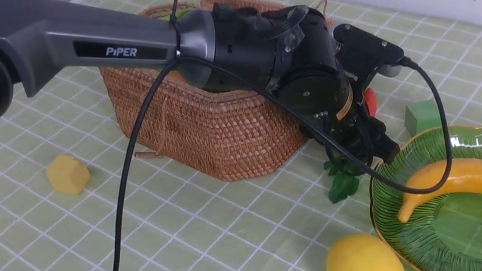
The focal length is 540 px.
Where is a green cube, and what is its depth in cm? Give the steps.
Pixel: (422, 115)
Edges: (405, 122), (437, 112)
Span in pixels = sqrt((437 - 405)^2 + (122 - 112)^2) = 34 px
Actual span ≈ 4.0 cm
Distance from the camera = focal length * actual span / span in pixels = 540 * 4.0 / 34 = 63.5 cm
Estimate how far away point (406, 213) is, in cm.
59.3
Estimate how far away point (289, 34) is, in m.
0.432
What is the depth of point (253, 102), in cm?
59.6
